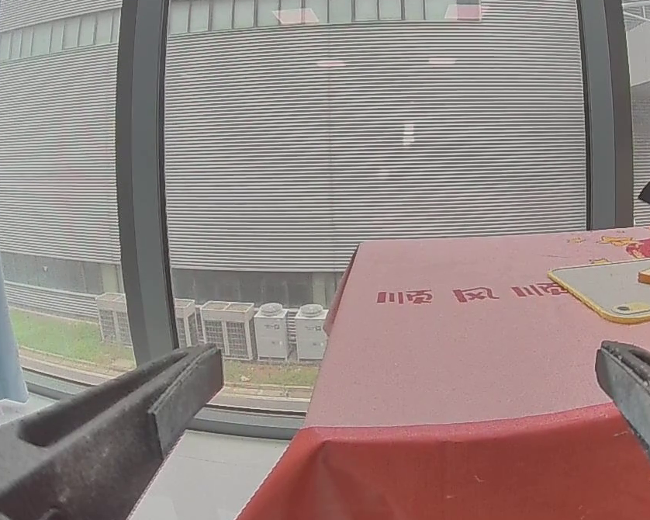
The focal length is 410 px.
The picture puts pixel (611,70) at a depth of 87.5 centimeters.
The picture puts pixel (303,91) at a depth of 117.5 centimeters.
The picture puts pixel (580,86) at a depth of 103.4 centimeters.
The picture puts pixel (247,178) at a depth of 127.2 centimeters.
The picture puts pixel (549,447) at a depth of 23.3 centimeters.
